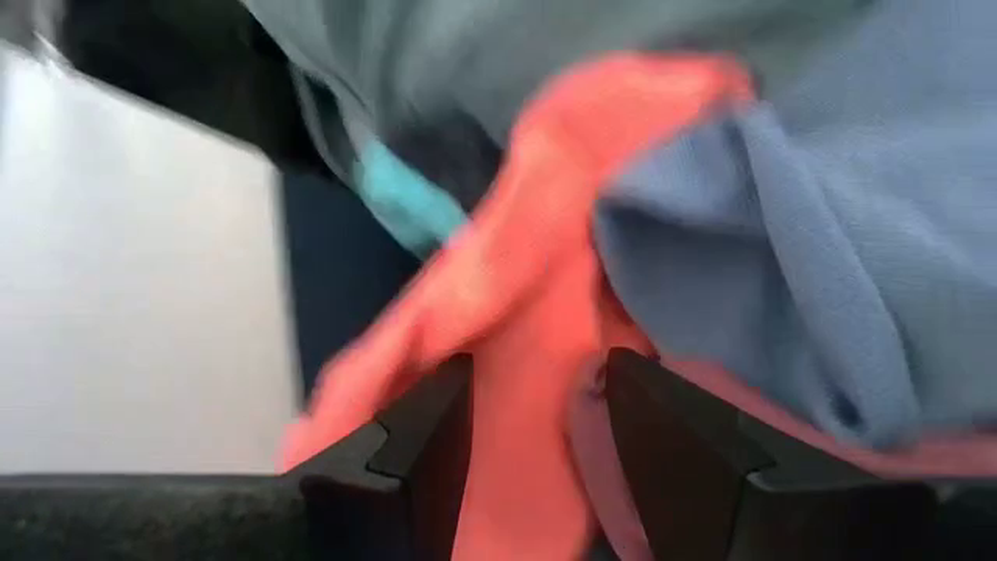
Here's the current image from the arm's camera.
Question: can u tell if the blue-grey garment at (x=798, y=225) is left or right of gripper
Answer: Right.

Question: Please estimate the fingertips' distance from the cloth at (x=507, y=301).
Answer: 2.3cm.

